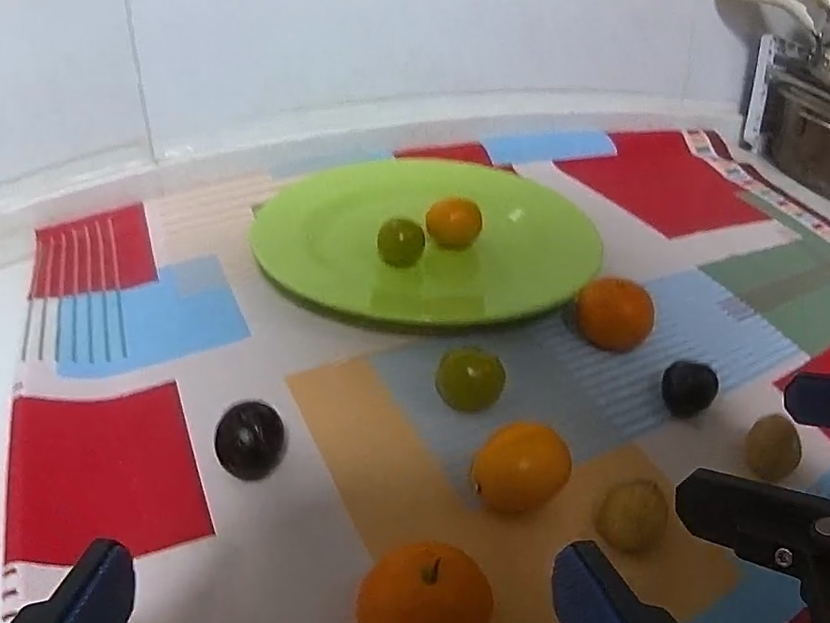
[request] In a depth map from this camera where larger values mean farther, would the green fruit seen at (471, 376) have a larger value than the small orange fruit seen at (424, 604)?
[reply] Yes.
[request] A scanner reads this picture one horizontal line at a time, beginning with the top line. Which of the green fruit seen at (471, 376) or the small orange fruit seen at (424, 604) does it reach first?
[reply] The green fruit.
